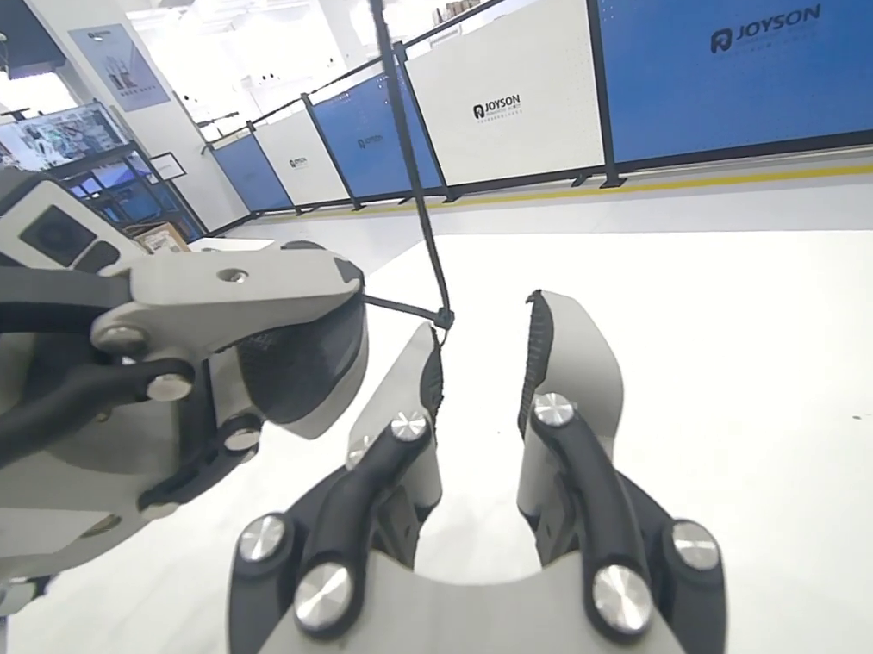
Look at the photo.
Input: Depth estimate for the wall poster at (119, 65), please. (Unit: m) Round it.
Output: ~3.78 metres.
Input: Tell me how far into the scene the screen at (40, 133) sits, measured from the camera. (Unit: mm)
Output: ~3483 millimetres.
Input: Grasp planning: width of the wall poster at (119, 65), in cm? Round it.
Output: ~47 centimetres.
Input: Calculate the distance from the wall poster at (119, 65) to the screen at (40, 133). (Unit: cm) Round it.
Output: ~99 centimetres.
